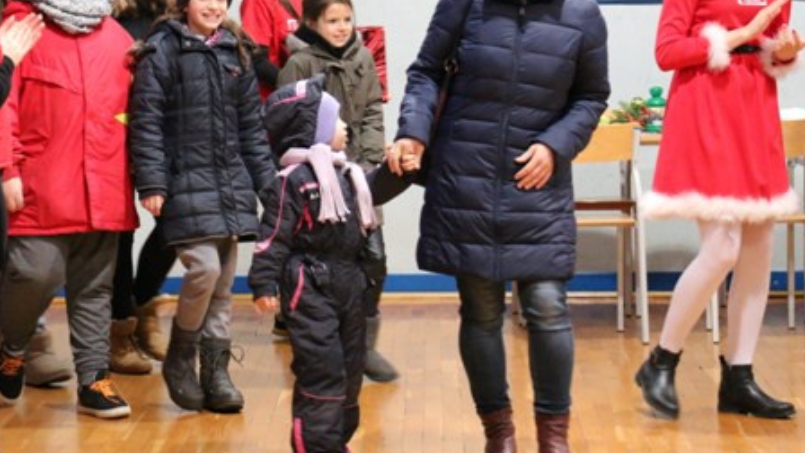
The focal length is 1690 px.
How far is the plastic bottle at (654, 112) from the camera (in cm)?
758.4
